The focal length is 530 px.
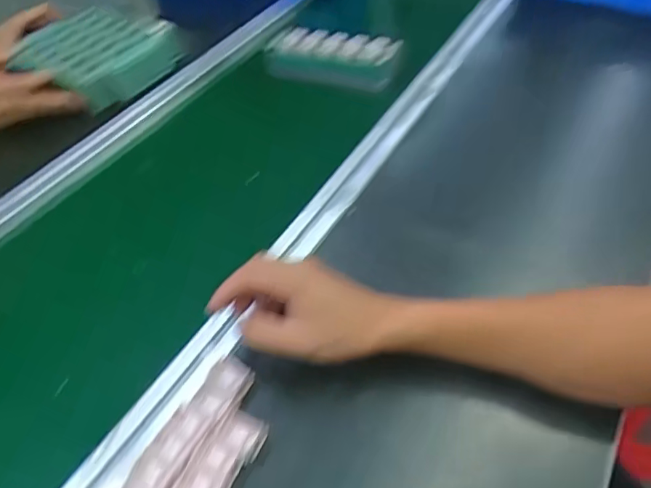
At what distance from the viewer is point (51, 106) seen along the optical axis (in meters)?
0.744

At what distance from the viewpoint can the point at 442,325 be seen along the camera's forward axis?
0.401m

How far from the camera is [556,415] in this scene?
0.392m

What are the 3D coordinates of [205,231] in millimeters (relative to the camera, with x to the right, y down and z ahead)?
(-203, -22, 892)

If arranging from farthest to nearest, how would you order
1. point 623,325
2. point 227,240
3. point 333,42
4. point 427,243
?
point 427,243 → point 227,240 → point 333,42 → point 623,325

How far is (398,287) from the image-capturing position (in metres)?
1.280

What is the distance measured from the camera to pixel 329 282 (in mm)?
415

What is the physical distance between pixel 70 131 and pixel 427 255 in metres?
0.799

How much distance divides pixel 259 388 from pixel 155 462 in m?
0.094

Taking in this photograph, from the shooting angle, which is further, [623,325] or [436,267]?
[436,267]

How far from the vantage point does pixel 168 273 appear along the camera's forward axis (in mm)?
847

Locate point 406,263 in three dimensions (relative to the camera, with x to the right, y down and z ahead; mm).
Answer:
(187, 45, 1217)

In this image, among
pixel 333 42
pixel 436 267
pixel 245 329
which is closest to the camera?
pixel 245 329

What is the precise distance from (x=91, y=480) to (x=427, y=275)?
3.213 ft

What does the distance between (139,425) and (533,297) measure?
321 millimetres

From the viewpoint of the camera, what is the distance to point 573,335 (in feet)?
1.247

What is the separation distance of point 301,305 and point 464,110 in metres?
0.617

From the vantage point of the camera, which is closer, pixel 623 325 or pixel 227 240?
pixel 623 325

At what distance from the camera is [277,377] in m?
0.431

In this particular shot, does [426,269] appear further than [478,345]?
Yes

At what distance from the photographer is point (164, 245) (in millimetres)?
841

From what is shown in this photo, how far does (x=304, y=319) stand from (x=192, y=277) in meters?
0.487

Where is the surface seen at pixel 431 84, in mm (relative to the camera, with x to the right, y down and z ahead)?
(152, -228, 750)
